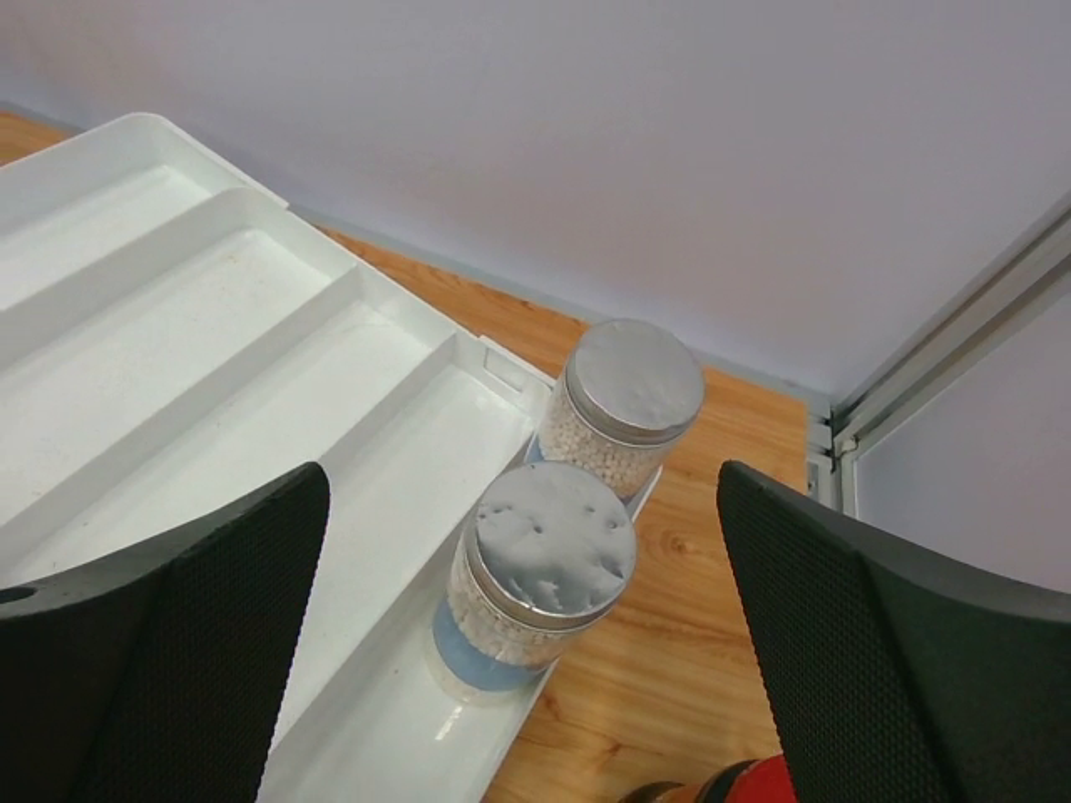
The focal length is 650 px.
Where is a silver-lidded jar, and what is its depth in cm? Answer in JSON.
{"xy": [626, 400], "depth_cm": 25.4}
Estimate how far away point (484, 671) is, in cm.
25.9
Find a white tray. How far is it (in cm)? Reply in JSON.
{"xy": [198, 347], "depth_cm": 39.5}
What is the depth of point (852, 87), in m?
0.344
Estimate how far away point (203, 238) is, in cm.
43.0
